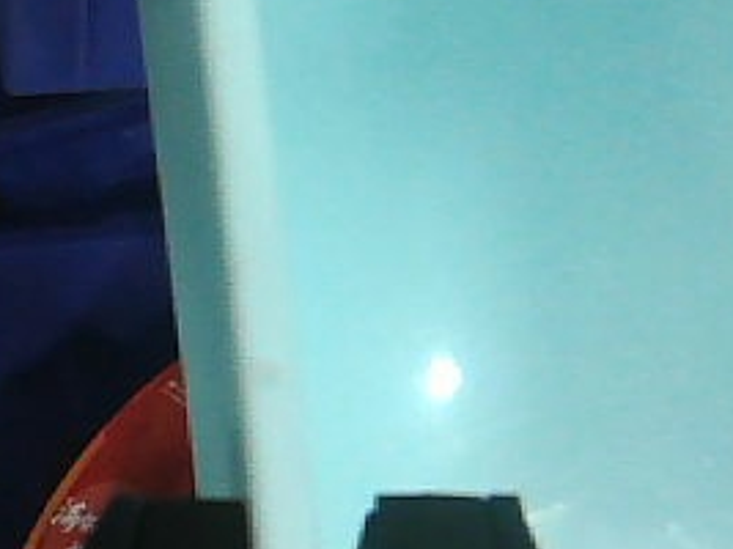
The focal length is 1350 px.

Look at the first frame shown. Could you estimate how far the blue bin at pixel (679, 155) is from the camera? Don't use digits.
Twenty-two centimetres.
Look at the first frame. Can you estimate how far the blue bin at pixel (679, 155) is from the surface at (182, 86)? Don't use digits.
Eleven centimetres.
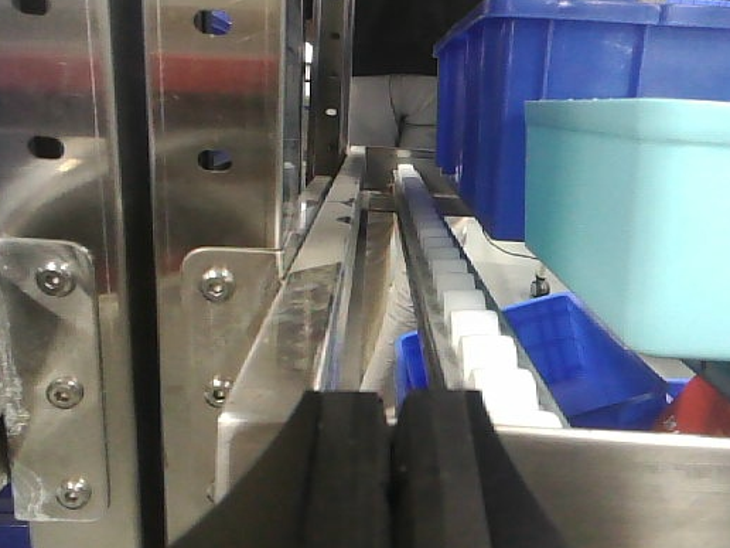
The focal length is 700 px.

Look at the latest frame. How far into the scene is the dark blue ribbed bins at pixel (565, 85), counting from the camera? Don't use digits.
Forty-seven centimetres.
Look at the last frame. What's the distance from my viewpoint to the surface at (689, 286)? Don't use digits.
Twenty-nine centimetres.
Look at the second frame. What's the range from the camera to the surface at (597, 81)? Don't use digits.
Forty-seven centimetres.
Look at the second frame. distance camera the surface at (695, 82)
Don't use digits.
Forty-eight centimetres.
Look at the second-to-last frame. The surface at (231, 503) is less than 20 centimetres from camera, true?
Yes.
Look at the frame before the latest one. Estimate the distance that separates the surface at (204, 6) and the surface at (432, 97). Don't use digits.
Ten centimetres.
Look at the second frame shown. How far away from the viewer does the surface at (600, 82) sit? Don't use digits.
Forty-seven centimetres.
